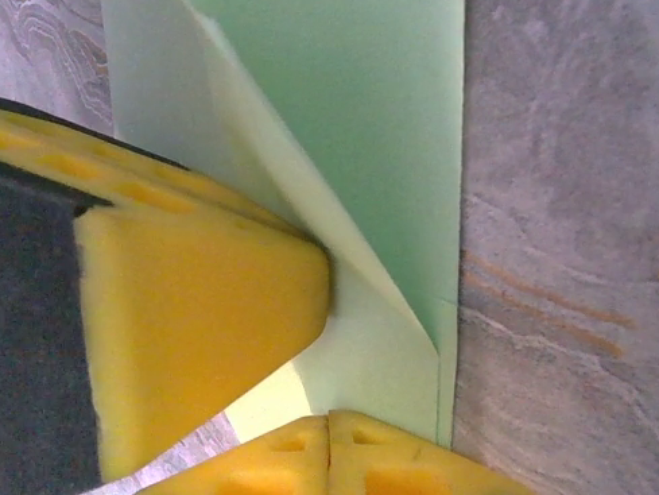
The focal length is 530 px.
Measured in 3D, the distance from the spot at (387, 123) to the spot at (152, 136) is 7 cm.
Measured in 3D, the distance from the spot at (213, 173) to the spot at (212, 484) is 6 cm.
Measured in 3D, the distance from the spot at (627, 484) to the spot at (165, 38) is 11 cm.
